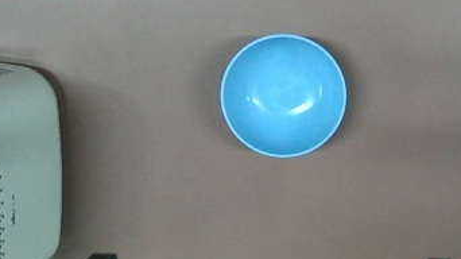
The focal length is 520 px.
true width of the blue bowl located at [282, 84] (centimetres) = 13.7
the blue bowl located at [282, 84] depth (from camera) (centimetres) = 60.2
